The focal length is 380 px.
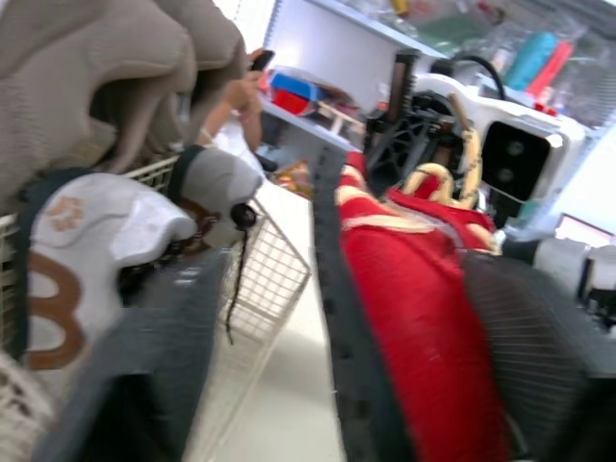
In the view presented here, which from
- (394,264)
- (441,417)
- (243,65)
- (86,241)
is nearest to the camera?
(441,417)

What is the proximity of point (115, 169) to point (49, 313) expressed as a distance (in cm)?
9.0

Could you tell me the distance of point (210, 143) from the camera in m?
0.342

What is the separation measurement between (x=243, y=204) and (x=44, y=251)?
0.520 feet

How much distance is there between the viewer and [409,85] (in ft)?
0.630

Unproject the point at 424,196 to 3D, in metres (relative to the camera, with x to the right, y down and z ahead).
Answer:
(0.049, -0.014, 0.159)

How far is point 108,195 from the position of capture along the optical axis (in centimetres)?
17.6

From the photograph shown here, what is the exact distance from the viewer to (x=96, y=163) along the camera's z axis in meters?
0.221

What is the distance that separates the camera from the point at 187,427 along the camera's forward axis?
2.88 inches

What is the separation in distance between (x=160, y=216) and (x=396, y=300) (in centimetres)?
12.5

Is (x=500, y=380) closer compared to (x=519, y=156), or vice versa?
(x=500, y=380)

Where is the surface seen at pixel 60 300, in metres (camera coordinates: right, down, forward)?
(-0.117, 0.033, 0.173)

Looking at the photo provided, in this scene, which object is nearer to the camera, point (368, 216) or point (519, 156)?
point (368, 216)

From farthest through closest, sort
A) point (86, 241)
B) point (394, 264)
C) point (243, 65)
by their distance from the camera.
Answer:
point (243, 65)
point (86, 241)
point (394, 264)

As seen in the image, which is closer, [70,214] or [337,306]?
[337,306]

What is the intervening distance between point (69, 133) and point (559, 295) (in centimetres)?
20.2

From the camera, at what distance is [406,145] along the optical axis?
0.193 meters

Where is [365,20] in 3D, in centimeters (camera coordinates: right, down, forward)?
(21.0, -79.7, 142.0)

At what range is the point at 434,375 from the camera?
3.34 inches

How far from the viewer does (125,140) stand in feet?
0.743

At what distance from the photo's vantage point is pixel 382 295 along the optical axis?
10.1 centimetres

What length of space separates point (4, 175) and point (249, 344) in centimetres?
29.9

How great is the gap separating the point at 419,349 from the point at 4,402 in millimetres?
176
